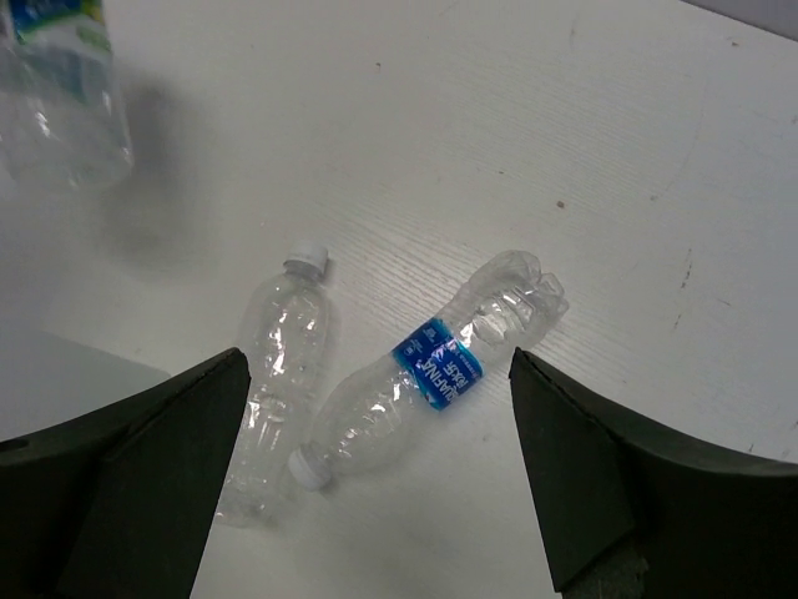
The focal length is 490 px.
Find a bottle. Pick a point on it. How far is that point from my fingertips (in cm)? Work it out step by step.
Where the fingertips would meet: pixel (378, 361), depth ≈ 14.9 cm
Bottle: pixel (508, 306), depth ≈ 36.6 cm
Ahead = object depth - fingertip depth = 36.6 - 14.9 = 21.7 cm
Right of the fingertips ≈ 8.8 cm
Down from the fingertips ≈ -1.7 cm
Straight-line distance = sqrt(ahead^2 + right^2 + down^2) = sqrt(21.7^2 + 8.8^2 + (-1.7)^2) = 23.5 cm
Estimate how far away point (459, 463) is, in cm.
36.9
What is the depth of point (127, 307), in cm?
42.4
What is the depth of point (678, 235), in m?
0.384
